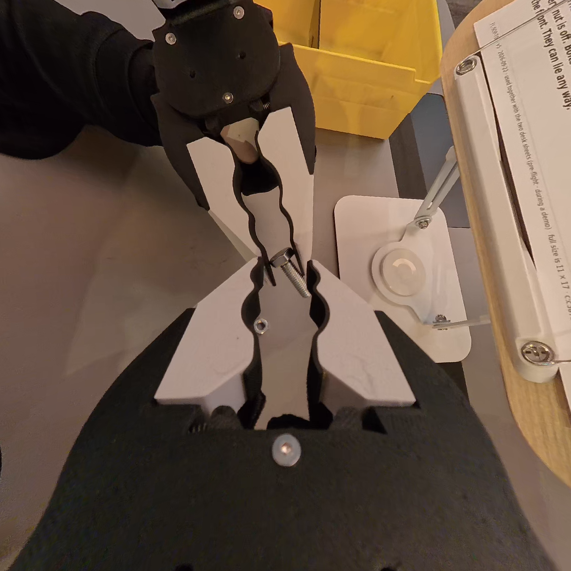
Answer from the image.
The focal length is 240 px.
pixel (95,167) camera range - 29.6 centimeters.
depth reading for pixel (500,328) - 14.4 centimeters.
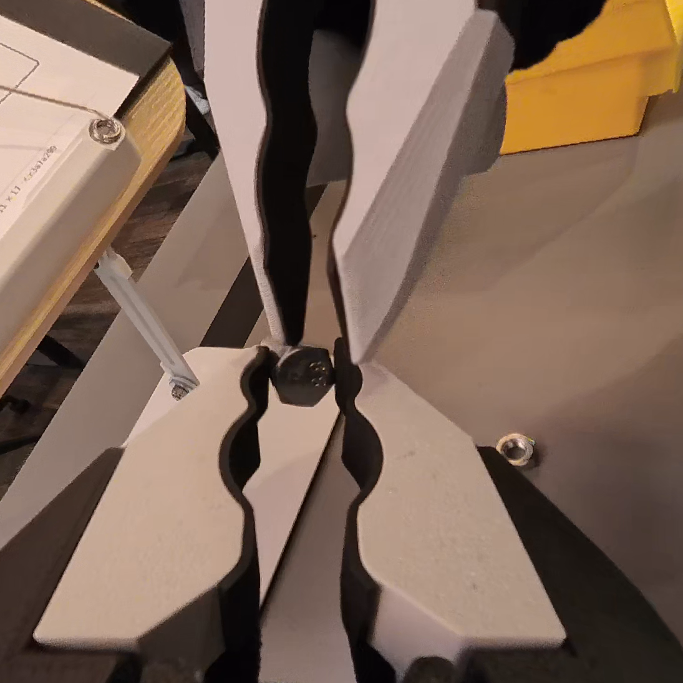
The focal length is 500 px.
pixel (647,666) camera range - 5.8 centimeters.
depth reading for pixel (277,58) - 11.4 centimeters.
